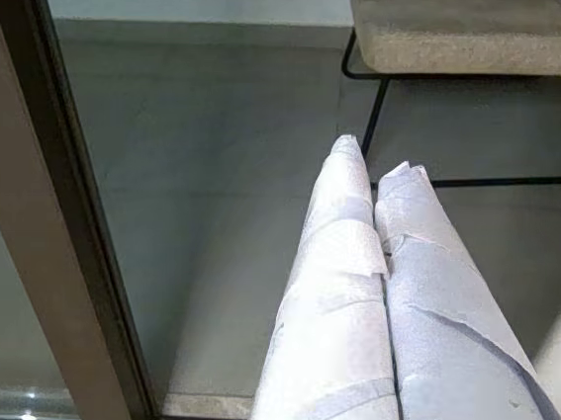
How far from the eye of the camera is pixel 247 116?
1858 mm

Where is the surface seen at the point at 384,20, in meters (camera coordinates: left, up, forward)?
(-0.238, 0.423, 1.455)

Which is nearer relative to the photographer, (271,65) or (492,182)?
(492,182)

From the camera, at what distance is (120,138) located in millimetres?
1797

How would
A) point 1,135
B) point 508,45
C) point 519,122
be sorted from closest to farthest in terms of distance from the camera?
point 1,135 < point 508,45 < point 519,122

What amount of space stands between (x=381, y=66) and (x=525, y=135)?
1.799 feet

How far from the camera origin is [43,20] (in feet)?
2.197

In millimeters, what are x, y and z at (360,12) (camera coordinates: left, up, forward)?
(-197, 470, 1556)

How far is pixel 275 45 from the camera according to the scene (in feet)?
7.015

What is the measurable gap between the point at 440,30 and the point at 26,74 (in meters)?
0.996

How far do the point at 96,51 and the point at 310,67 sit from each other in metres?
0.705

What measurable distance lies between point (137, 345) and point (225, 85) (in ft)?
3.749

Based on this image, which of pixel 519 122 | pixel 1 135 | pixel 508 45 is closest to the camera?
pixel 1 135

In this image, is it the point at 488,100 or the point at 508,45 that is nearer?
the point at 508,45

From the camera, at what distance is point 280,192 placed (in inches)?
62.82

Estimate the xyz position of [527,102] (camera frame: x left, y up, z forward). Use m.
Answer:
(-0.725, 0.310, 1.847)

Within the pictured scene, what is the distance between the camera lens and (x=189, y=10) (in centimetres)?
223.6

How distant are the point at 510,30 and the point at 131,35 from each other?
1.309 m

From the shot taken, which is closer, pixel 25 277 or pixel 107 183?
pixel 25 277

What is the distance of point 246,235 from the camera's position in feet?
4.883

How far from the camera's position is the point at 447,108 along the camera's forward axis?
1847 millimetres

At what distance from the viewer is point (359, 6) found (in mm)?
1584

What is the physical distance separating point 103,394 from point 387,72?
0.920 meters
